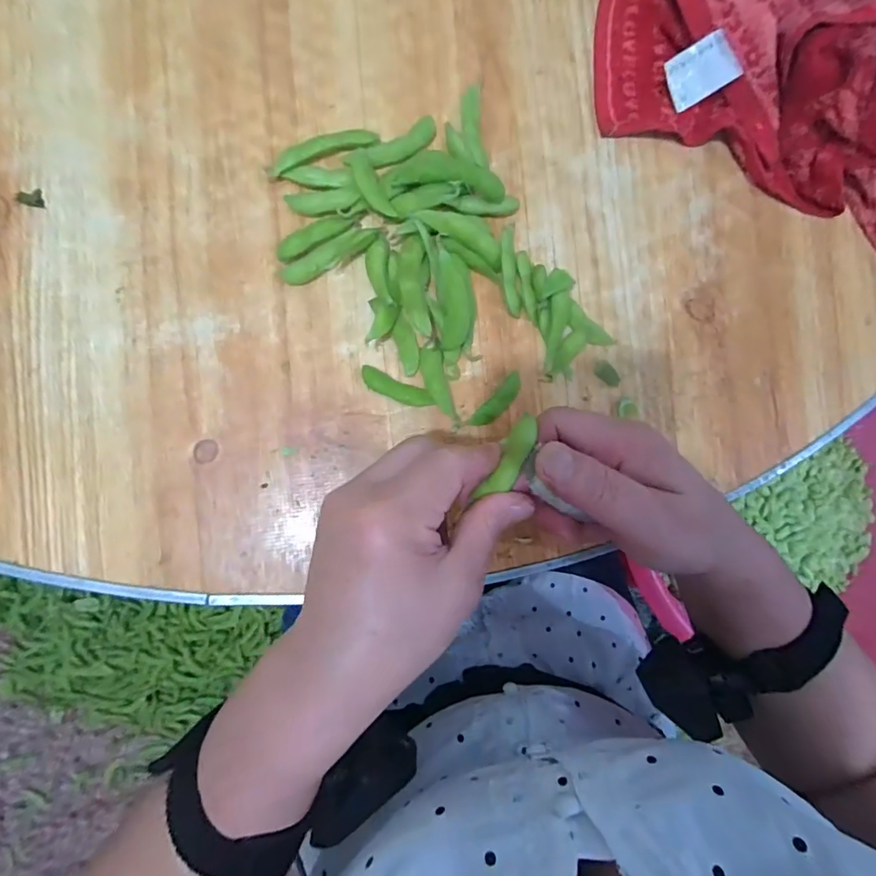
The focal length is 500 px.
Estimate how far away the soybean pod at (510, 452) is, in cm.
22.3
